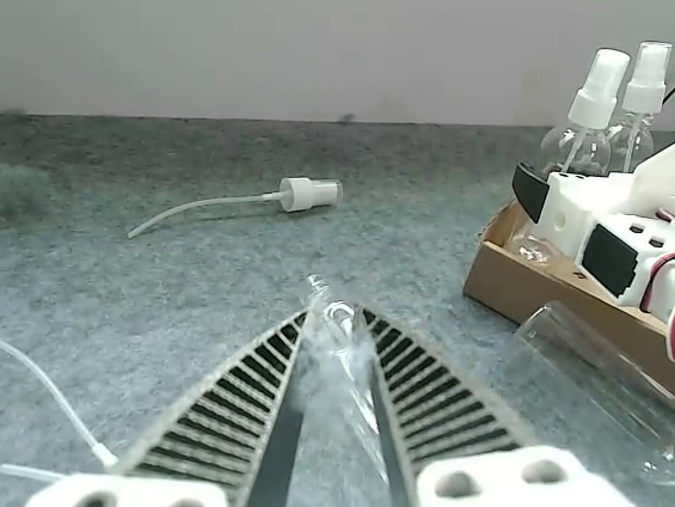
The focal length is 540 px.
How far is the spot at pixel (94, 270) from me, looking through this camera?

29.7cm

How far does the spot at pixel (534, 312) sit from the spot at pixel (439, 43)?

30.3cm

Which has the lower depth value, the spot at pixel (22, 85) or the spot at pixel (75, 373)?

the spot at pixel (75, 373)

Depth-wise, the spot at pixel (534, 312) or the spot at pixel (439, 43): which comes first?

the spot at pixel (534, 312)

